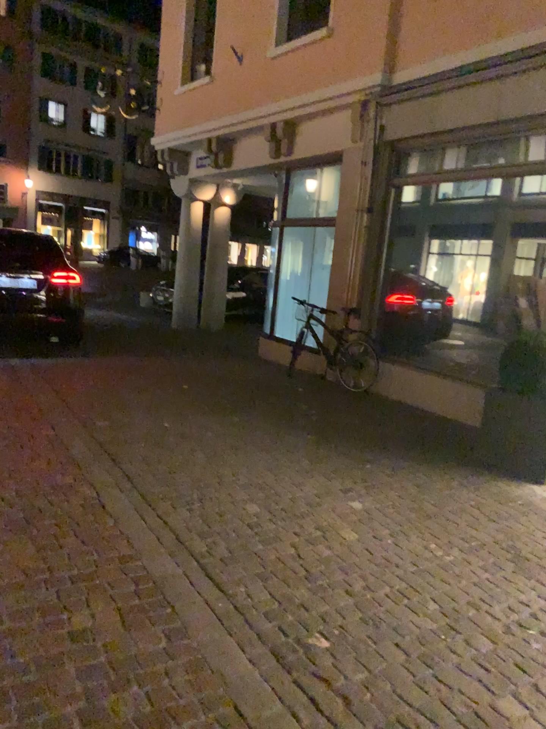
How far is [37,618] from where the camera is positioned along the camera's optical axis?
2.33 m

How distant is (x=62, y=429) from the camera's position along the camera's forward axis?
4773 millimetres

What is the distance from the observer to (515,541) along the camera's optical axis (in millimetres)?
3365

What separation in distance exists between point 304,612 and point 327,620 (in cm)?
11

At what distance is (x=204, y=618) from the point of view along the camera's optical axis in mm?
2459

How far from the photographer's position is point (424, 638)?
2.42 m

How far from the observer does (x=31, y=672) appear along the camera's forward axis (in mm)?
2029

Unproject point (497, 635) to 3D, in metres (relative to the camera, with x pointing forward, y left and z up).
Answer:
(2.48, -0.93, -1.15)

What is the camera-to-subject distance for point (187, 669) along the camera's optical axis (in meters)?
2.14

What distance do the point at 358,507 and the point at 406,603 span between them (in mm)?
1039

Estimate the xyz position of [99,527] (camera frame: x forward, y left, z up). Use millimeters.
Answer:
(3170, 910, -898)

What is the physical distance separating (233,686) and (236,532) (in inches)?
47.1

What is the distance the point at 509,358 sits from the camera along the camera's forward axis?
4570 mm

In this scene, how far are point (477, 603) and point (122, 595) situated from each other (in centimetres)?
157

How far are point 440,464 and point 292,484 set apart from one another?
129 cm

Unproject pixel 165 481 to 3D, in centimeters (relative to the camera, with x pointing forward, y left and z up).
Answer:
(390, 69, -81)

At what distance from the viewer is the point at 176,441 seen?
472 centimetres
